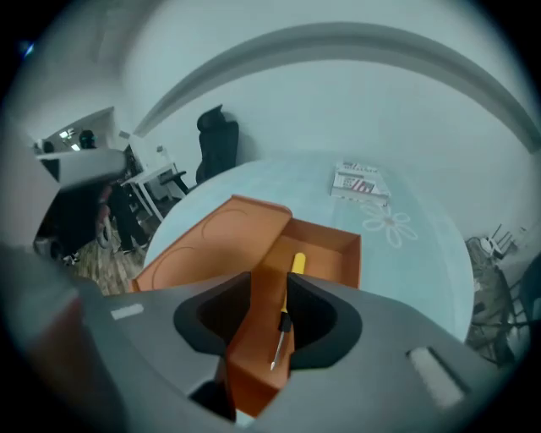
[request] What is the depth separation between point (210, 117) and point (202, 150), the farther of the two?
[reply] 0.217 m.
[request] what is distance of the screwdriver at (286, 321) to the camera
[reply] 0.131 m.
[request] Tell me which of point (271, 265) and point (354, 167) sits nearer to the lens.
[reply] Point (271, 265).
[request] Is point (292, 155) or is point (241, 245) the farther one from the camera?
[reply] Point (292, 155).
[request] Depth to point (244, 95), please.
[reply] 0.709 m.
